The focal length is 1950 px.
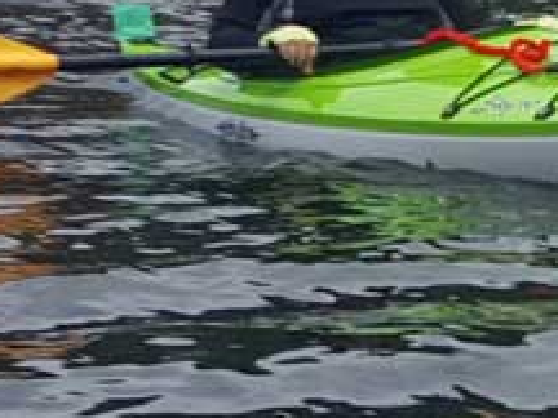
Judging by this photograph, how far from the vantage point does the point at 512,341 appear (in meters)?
7.31

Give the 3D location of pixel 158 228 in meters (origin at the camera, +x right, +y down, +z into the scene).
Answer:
(-0.56, 0.09, 9.06)

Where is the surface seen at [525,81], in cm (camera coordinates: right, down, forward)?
(122, -64, 973)

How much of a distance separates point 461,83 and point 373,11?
2.47ft

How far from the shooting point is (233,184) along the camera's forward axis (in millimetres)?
10048

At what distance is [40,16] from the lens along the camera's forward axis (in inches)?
678

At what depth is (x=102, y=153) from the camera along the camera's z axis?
36.1 feet

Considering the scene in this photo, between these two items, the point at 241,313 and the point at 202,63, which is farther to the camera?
the point at 202,63

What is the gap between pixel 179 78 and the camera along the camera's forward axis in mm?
11655

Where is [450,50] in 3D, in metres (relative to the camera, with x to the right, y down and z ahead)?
(0.87, -0.81, 9.96)

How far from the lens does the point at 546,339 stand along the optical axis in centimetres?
735

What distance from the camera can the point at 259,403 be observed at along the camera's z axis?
21.5ft

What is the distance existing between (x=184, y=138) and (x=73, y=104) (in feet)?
5.72

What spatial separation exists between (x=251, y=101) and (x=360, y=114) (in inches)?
32.0

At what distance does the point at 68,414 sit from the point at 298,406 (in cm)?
77

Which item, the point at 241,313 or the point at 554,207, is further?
the point at 554,207

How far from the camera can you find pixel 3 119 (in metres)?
12.2

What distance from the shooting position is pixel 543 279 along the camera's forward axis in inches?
322

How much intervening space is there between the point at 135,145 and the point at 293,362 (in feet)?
14.5

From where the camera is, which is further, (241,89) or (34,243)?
(241,89)

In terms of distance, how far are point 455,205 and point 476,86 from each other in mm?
745
